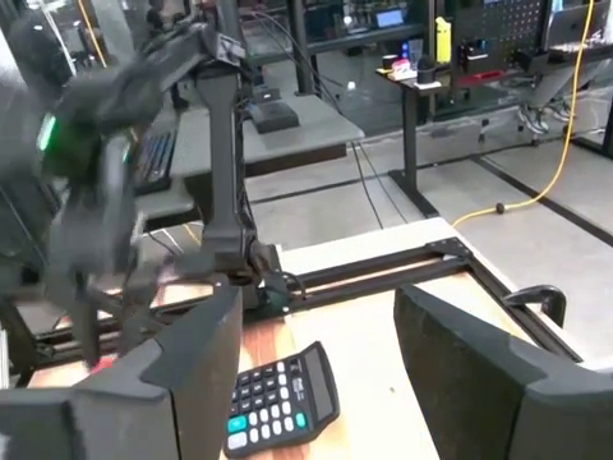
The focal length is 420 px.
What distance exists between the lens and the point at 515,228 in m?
2.263

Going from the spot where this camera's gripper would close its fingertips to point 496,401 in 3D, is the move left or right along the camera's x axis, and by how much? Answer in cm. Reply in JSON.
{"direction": "right", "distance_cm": 2.5}

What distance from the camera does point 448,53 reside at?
2.357m

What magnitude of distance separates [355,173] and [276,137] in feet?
7.210

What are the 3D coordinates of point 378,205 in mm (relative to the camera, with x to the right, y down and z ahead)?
(457, -159, 2677)

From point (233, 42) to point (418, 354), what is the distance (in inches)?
22.36

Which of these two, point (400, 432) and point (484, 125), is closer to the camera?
point (400, 432)

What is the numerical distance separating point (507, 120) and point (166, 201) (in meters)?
3.397

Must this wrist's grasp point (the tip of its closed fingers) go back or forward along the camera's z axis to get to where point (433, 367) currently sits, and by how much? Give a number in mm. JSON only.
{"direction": "back", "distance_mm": 25}

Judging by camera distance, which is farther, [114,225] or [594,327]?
[594,327]

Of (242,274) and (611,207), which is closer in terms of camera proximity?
(242,274)

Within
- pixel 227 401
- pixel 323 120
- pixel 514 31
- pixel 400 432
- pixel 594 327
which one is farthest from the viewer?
pixel 514 31

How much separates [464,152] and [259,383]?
3061 mm

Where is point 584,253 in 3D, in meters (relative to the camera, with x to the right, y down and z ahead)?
(1.302, 0.112, 1.999)

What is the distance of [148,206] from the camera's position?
963 mm

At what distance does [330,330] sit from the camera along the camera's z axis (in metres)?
0.623

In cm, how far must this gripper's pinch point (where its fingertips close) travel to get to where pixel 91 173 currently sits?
28.4

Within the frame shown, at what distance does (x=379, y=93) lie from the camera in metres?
3.525

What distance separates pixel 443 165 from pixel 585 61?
1054mm

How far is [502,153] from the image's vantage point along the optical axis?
3106mm

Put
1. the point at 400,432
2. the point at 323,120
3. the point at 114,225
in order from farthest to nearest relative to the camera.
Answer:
the point at 323,120, the point at 400,432, the point at 114,225

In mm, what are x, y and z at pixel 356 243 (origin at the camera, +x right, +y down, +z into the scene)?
(97, 26, 811)

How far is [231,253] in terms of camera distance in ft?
1.898

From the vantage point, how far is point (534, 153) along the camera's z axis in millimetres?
3029

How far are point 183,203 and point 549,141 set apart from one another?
123.02 inches

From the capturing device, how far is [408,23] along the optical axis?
3396 millimetres

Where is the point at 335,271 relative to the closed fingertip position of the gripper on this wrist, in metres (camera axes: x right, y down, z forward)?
(0.044, 0.054, 0.612)
